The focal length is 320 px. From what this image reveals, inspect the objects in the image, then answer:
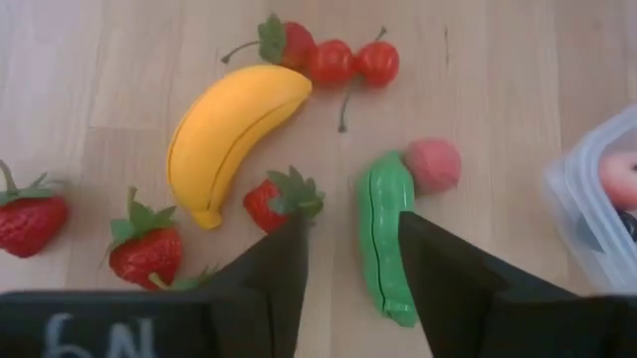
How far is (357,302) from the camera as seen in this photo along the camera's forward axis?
0.183m

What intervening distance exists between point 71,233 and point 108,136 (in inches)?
2.19

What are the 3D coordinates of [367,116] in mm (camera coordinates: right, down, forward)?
(31, -37, 197)

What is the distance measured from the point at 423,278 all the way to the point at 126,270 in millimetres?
132

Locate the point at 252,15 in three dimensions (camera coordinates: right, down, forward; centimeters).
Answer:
(-4.0, -10.0, 19.8)

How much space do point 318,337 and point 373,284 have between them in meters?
0.045

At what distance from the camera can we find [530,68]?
0.213m

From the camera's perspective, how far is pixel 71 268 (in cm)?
17.0

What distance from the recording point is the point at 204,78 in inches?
7.48

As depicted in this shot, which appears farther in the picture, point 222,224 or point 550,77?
point 550,77

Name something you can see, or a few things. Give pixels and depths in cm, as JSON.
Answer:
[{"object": "green pod", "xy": [383, 239], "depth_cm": 16.3}, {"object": "yellow banana", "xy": [234, 134], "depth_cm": 15.9}]

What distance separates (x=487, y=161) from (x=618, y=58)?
12.5cm

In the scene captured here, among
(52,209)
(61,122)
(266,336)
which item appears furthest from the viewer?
(61,122)

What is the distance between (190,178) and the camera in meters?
0.156

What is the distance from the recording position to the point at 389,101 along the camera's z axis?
20.0cm

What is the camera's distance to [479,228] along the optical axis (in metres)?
0.196

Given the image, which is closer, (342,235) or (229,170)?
(229,170)

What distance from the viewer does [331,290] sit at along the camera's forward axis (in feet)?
0.598
